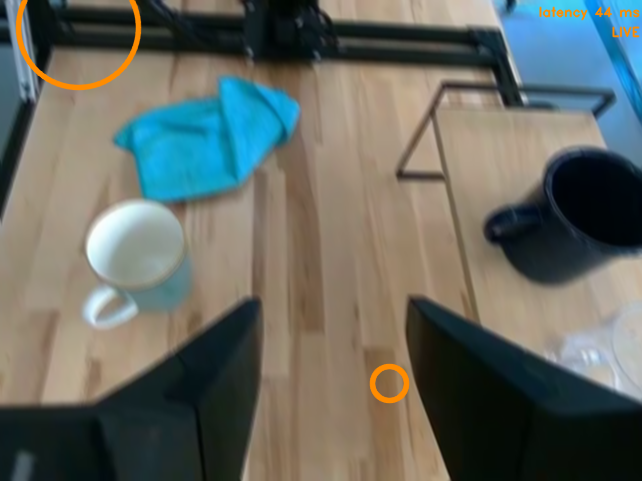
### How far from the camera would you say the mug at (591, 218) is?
The camera is 397 mm from the mug at (591, 218).

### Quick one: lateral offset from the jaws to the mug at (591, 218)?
Just about 260 mm to the right.

